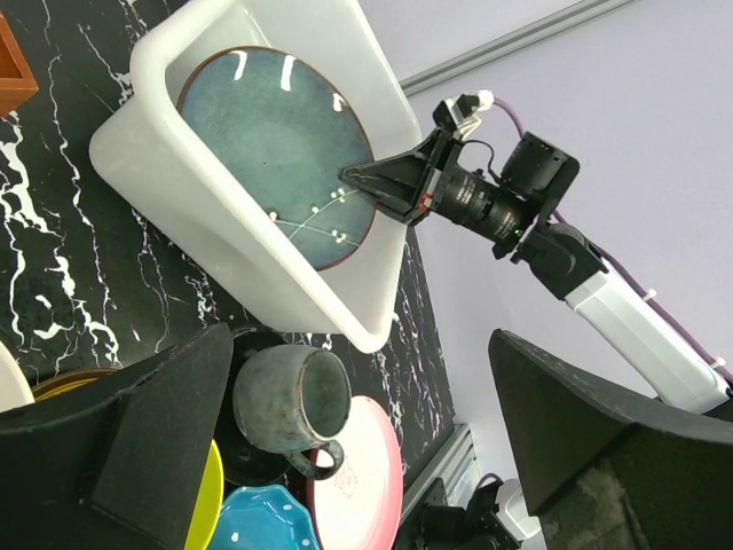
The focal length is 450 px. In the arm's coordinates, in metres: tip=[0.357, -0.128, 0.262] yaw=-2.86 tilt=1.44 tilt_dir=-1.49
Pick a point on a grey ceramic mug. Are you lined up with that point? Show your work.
Grey ceramic mug: at (291, 400)
Spot straight below the gripper: (9, 404)
Offset right in the image ≈ 0.159 m
Offset up in the image ≈ 0.024 m
Image right, in the arm's axes = (cos(yaw), sin(yaw)) = (cos(-2.86), sin(-2.86)) = (-0.961, -0.278)
Image up, in the arm's axes = (-sin(yaw), cos(yaw)) = (0.278, -0.961)
Move = offset right × image right + offset up × image up = 0.159 × (-0.961, -0.278) + 0.024 × (0.278, -0.961) = (-0.146, -0.067) m
New position = tip + move = (0.357, -0.128) + (-0.146, -0.067) = (0.211, -0.195) m
Length of the move = √((-0.146)² + (-0.067)²) = 0.161 m
Lined up (within 0.02 m)? 0.161 ≥ 0.02, so no
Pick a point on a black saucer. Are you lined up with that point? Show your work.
Black saucer: at (250, 466)
Spot straight below the gripper: (9, 404)
Offset right in the image ≈ 0.195 m
Offset up in the image ≈ -0.022 m
Image right, in the arm's axes = (cos(yaw), sin(yaw)) = (cos(-2.86), sin(-2.86)) = (-0.961, -0.278)
Image up, in the arm's axes = (-sin(yaw), cos(yaw)) = (0.278, -0.961)
Move = offset right × image right + offset up × image up = 0.195 × (-0.961, -0.278) + (-0.022) × (0.278, -0.961) = (-0.194, -0.033) m
New position = tip + move = (0.357, -0.128) + (-0.194, -0.033) = (0.163, -0.161) m
Length of the move = √((-0.194)² + (-0.033)²) = 0.197 m
Lined up (within 0.02 m)? 0.197 ≥ 0.02, so no
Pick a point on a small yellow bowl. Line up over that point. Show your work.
Small yellow bowl: at (204, 520)
Spot straight below the gripper: (9, 404)
Offset right in the image ≈ 0.122 m
Offset up in the image ≈ -0.062 m
Image right, in the arm's axes = (cos(yaw), sin(yaw)) = (cos(-2.86), sin(-2.86)) = (-0.961, -0.278)
Image up, in the arm's axes = (-sin(yaw), cos(yaw)) = (0.278, -0.961)
Move = offset right × image right + offset up × image up = 0.122 × (-0.961, -0.278) + (-0.062) × (0.278, -0.961) = (-0.134, 0.026) m
New position = tip + move = (0.357, -0.128) + (-0.134, 0.026) = (0.223, -0.102) m
Length of the move = √((-0.134)² + 0.026²) = 0.136 m
Lined up already (within 0.02 m)? 0.136 ≥ 0.02, so no
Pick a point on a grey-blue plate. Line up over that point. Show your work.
Grey-blue plate: at (276, 123)
Spot straight below the gripper: (9, 404)
Offset right in the image ≈ 0.100 m
Offset up in the image ≈ 0.273 m
Image right, in the arm's axes = (cos(yaw), sin(yaw)) = (cos(-2.86), sin(-2.86)) = (-0.961, -0.278)
Image up, in the arm's axes = (-sin(yaw), cos(yaw)) = (0.278, -0.961)
Move = offset right × image right + offset up × image up = 0.100 × (-0.961, -0.278) + 0.273 × (0.278, -0.961) = (-0.020, -0.290) m
New position = tip + move = (0.357, -0.128) + (-0.020, -0.290) = (0.337, -0.418) m
Length of the move = √((-0.020)² + (-0.290)²) = 0.291 m
Lined up already (within 0.02 m)? 0.291 ≥ 0.02, so no
